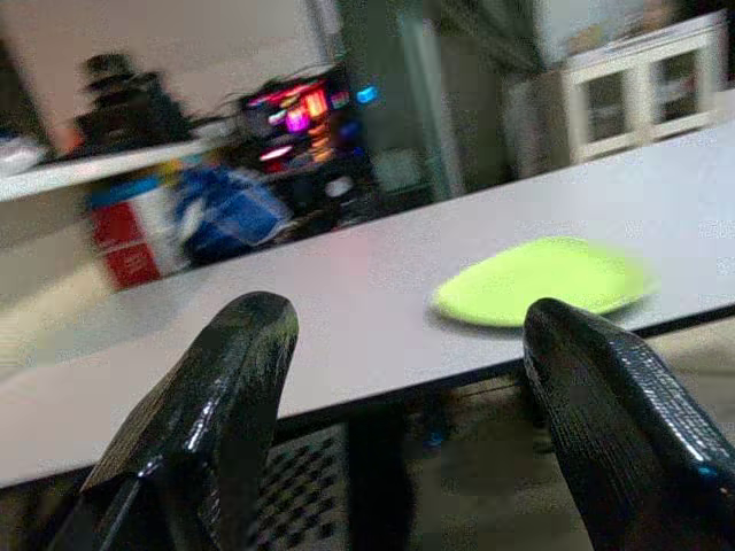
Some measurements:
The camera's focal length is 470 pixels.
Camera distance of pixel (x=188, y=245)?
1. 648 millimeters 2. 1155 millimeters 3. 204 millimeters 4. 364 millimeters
2.
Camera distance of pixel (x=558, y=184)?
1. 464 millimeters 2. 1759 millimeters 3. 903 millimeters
3.
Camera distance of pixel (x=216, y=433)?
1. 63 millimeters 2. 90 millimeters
1.
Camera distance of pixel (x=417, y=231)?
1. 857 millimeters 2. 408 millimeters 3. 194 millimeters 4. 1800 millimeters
1.
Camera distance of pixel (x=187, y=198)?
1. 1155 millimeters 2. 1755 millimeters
1.
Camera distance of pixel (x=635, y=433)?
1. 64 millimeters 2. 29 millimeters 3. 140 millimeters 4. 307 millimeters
1.
